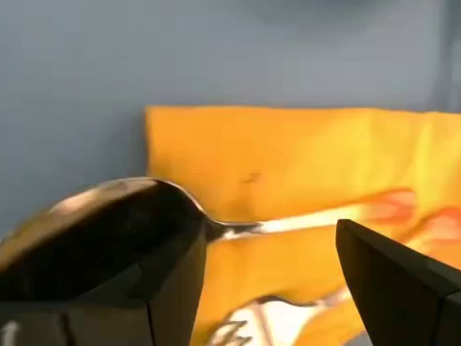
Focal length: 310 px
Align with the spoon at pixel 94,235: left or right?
left
